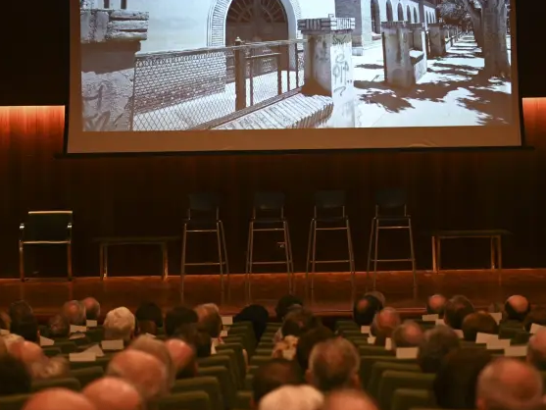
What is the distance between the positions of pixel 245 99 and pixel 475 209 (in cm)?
304

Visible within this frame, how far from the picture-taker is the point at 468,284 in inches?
433

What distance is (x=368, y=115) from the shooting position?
11.5 meters

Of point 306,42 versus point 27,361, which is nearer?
point 27,361

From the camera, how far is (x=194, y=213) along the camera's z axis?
12324mm

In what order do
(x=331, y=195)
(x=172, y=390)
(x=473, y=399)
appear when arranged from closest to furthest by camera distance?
(x=473, y=399), (x=172, y=390), (x=331, y=195)

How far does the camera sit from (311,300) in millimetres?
9957

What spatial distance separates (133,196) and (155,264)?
2.64ft

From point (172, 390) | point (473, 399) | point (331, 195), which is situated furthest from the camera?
point (331, 195)

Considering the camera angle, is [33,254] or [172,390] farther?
[33,254]

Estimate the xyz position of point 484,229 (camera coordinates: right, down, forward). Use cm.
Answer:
(241, 27, 1259)

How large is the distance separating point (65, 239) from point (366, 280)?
3234mm

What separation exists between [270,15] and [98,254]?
3.36 metres

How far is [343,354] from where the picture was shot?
11.1 ft

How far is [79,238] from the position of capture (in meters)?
12.6

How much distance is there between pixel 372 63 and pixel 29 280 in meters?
4.47

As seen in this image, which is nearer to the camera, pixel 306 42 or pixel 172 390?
pixel 172 390

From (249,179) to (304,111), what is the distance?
140 cm

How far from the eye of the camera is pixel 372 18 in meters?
11.7

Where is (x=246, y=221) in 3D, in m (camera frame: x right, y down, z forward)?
(-0.30, 0.18, 12.62)

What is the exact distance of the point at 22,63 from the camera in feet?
40.6

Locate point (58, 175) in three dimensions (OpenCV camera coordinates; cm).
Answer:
(-243, -34, 1264)

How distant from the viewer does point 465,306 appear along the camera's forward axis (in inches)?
237
